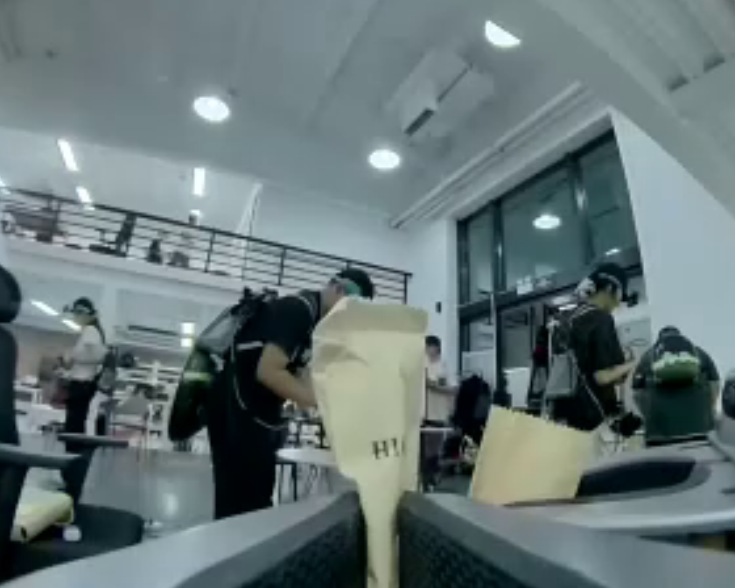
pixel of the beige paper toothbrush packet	(376, 397)
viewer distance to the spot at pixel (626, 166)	13.4 feet
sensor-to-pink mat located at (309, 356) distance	Not in the image
